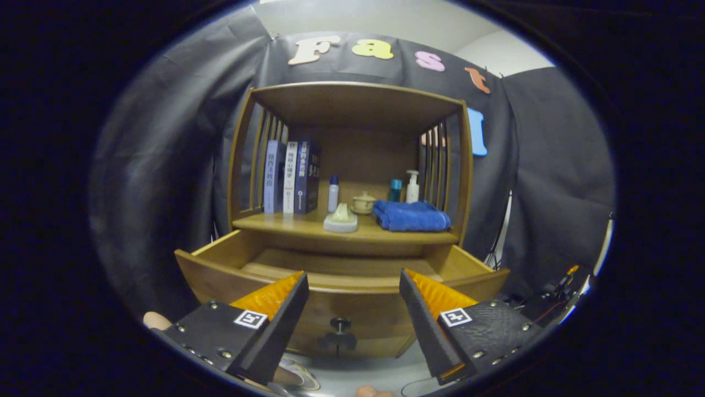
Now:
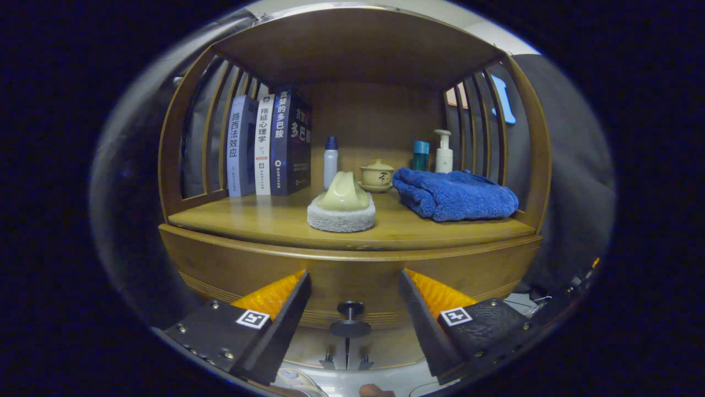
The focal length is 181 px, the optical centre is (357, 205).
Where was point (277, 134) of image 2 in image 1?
[300, 174]
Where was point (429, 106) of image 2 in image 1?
[407, 147]
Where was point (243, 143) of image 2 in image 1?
[276, 176]
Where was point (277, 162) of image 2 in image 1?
[300, 192]
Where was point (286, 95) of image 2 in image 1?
[306, 144]
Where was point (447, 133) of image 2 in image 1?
[415, 173]
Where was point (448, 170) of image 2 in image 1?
[414, 200]
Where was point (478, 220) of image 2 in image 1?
[418, 231]
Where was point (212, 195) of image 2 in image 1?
[255, 210]
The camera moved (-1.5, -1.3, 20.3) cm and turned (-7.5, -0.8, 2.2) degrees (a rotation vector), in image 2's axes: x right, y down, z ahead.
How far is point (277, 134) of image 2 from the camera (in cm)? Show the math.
In image 1: (300, 174)
Lens distortion: too large to triangulate
Depth by eye ≈ 30.3 cm
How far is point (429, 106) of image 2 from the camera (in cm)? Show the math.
In image 1: (407, 147)
Lens distortion: too large to triangulate
Depth by eye ≈ 43.1 cm
